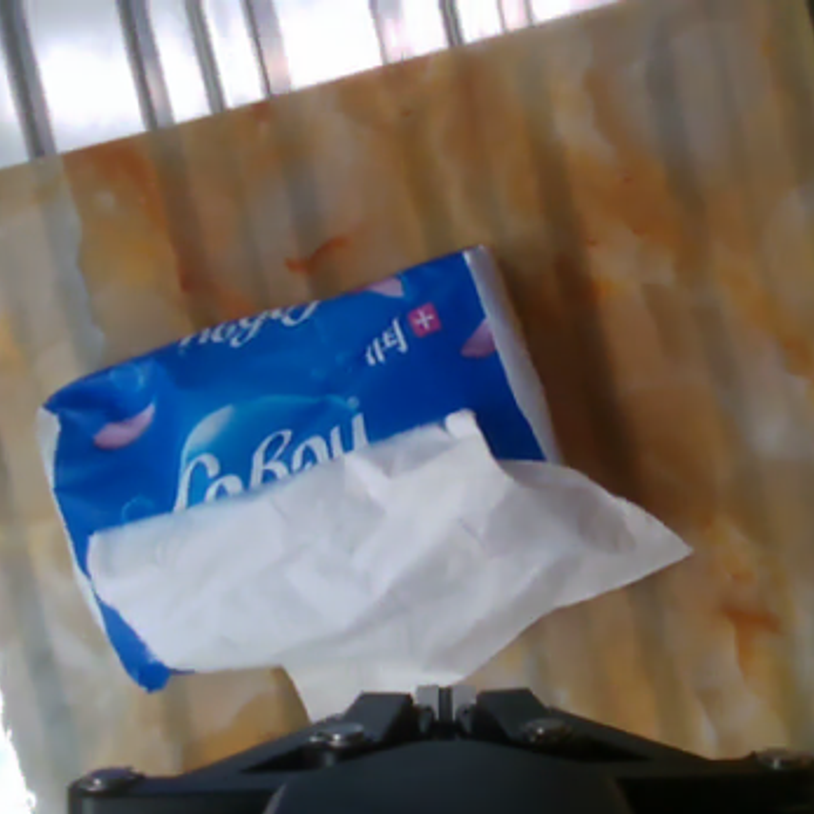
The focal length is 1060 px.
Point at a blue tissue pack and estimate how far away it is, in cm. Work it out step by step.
Location: (294, 385)
Endpoints: (73, 551), (534, 371)
Apparent size = √((534 − 73)² + (551 − 371)²) = 495 px
Real size ≈ 14.1 cm
Depth = focal length × real size / apparent size = 1060 × 14.1 / 495 = 30.2 cm
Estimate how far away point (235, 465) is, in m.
0.291
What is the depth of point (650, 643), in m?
0.344
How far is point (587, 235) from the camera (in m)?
0.337
